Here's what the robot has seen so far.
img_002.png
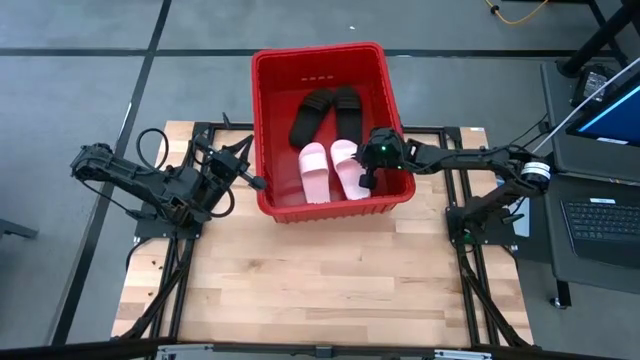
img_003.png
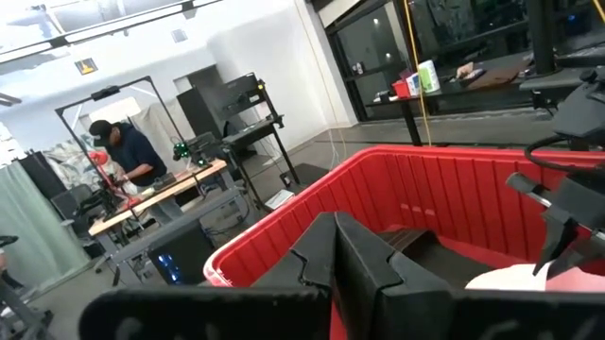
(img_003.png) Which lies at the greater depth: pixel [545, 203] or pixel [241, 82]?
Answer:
Pixel [241, 82]
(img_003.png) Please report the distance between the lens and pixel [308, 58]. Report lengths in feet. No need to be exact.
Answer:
16 ft
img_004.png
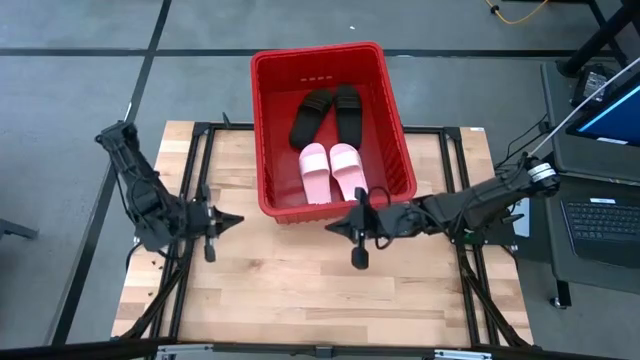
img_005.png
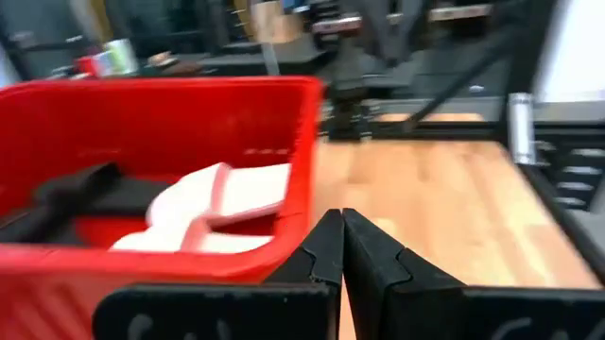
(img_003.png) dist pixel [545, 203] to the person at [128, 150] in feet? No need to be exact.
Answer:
11 ft
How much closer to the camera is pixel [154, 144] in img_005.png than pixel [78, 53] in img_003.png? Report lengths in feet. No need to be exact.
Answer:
11 ft
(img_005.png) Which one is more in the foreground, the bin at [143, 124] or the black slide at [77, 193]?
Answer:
The black slide
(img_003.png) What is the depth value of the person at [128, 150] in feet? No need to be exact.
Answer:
10 ft
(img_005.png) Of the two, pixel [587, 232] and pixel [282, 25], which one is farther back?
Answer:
Pixel [282, 25]
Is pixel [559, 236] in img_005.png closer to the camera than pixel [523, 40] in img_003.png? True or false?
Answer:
True
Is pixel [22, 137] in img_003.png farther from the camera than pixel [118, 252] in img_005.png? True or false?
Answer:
True
